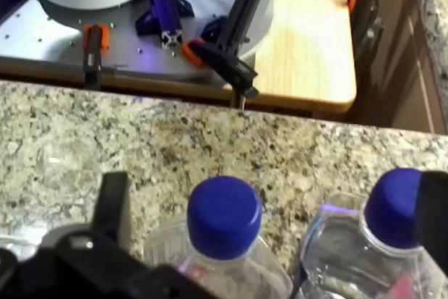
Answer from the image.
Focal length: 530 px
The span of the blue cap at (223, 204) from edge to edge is 2.9 cm.
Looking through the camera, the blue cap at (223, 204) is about 21.2 cm away.
